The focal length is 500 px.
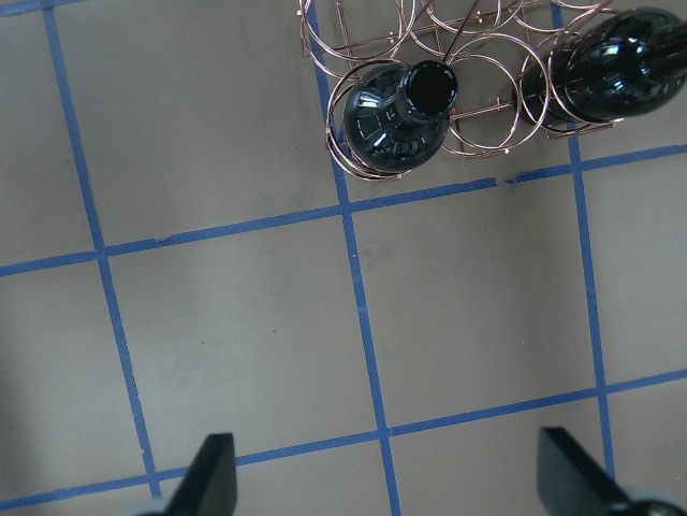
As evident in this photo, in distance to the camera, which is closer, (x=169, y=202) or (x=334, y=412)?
(x=169, y=202)

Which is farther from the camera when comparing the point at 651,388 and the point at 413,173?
the point at 651,388

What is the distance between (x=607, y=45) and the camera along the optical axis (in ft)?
1.078

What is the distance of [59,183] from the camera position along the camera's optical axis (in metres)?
0.478

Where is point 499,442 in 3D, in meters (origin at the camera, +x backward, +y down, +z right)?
(-0.532, 0.201, 0.161)

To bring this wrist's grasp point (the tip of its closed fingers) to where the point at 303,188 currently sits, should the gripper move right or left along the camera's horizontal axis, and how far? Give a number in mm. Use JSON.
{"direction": "left", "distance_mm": 57}

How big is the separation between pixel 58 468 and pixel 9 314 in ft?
0.549

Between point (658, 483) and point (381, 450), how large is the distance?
12.32 inches

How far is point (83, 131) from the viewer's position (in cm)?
47.4

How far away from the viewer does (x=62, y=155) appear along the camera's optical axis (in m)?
0.475

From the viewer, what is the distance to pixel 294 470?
525mm

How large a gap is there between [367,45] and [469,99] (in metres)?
0.112

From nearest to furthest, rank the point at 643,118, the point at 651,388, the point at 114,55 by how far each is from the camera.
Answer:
the point at 114,55, the point at 643,118, the point at 651,388

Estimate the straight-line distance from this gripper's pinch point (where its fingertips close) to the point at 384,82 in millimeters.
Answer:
232

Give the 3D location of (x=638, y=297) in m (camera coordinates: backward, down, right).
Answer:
(-0.521, 0.044, 0.303)

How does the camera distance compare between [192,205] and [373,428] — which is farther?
[373,428]

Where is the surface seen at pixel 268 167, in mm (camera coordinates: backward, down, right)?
(-486, -86, -79)

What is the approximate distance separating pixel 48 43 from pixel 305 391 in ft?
1.371

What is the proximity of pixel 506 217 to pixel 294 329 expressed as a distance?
24.3 cm

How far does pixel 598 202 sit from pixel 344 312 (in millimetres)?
283

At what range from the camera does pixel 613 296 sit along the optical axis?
0.519 m

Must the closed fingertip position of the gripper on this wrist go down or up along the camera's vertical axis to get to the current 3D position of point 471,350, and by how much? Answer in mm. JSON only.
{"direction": "down", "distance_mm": 40}

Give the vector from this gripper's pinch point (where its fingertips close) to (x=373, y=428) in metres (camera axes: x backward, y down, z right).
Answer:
(-0.364, 0.123, 0.013)

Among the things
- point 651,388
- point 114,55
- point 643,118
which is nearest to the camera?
point 114,55

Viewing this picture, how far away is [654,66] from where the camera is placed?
0.306 m

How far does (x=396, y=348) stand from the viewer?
514mm

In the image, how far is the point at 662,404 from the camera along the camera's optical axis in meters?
0.536
